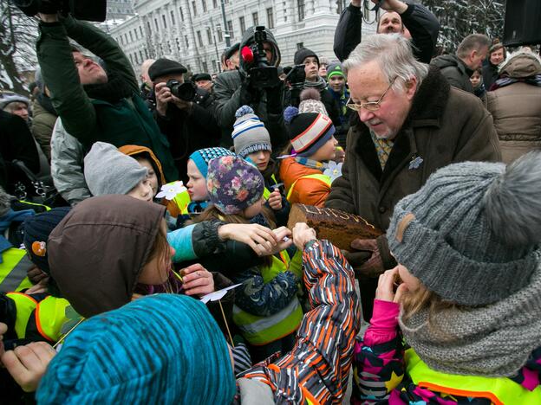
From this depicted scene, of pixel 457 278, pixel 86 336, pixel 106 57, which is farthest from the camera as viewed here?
pixel 106 57

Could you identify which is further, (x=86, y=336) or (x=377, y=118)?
(x=377, y=118)

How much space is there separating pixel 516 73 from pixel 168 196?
12.9 feet

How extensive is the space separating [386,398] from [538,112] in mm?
3887

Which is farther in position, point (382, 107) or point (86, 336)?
point (382, 107)

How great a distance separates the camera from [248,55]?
2.69m

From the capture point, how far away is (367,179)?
6.18 feet

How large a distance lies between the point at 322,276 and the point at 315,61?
4589mm

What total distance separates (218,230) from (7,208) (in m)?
1.42

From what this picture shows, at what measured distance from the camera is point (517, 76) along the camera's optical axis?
11.9 ft

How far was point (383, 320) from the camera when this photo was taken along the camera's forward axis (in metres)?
1.12

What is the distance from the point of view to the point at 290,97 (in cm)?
450

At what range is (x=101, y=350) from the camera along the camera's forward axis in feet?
1.96

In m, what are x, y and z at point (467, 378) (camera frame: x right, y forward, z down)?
(0.54, 0.90, 0.49)

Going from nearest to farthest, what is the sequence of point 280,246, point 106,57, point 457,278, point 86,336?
1. point 86,336
2. point 457,278
3. point 280,246
4. point 106,57

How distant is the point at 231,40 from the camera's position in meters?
38.8

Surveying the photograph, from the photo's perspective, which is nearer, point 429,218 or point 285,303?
point 429,218

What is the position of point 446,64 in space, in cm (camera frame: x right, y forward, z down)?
(170, 316, -134)

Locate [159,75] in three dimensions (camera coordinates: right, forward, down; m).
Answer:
(-1.04, 3.03, -1.18)

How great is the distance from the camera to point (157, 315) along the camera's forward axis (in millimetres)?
685

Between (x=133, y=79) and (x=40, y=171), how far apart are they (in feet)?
4.71

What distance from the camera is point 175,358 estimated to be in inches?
25.3

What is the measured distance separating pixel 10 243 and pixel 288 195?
1.75 metres
